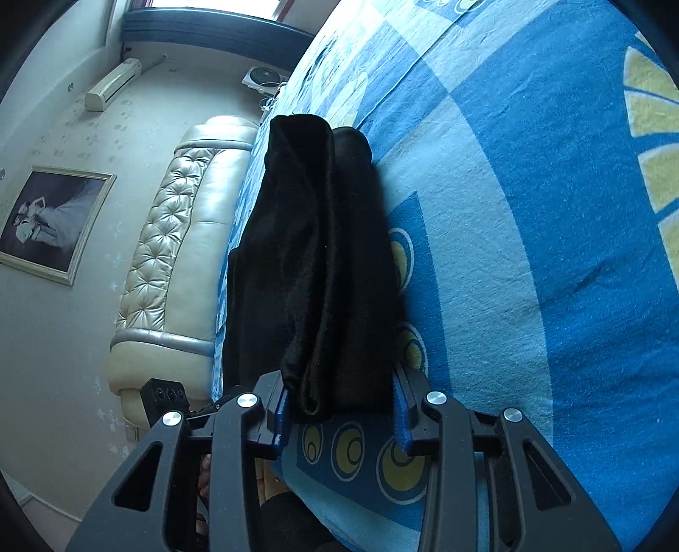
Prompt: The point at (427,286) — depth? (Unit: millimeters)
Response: About 106 mm.

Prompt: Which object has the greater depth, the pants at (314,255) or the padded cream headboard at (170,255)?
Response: The more distant is the padded cream headboard.

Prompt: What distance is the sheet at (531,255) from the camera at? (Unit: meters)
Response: About 0.066 m from the camera.

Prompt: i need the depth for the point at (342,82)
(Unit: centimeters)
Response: The depth is 26.3 cm.

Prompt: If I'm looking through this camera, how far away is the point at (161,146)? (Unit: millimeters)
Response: Somewhere near 1473 mm.

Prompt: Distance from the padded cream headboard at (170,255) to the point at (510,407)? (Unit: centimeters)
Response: That's roughly 142.9 cm.

